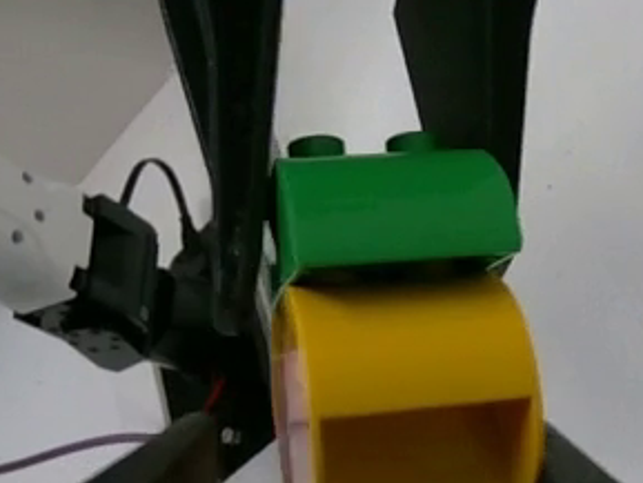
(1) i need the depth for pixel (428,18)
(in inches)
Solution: approx. 6.3 in
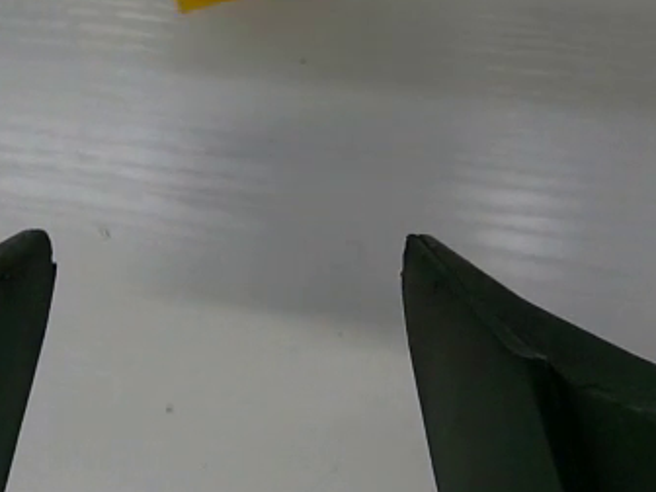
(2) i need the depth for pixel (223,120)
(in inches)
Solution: approx. 7.5 in
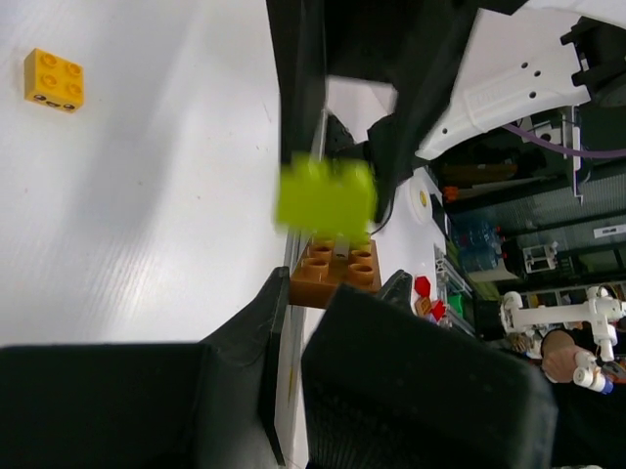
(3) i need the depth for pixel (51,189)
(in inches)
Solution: approx. 10.6 in
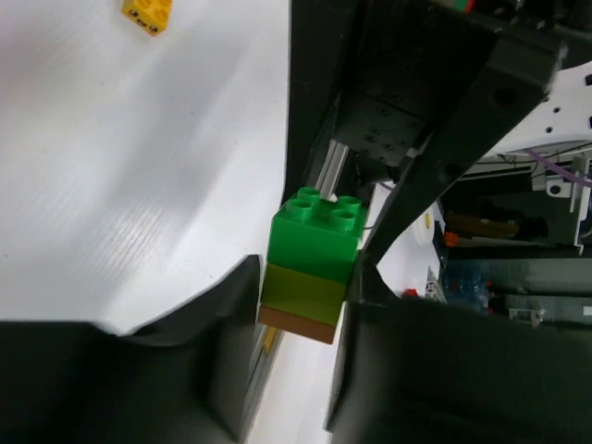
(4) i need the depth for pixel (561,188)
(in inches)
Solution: approx. 34.1 in
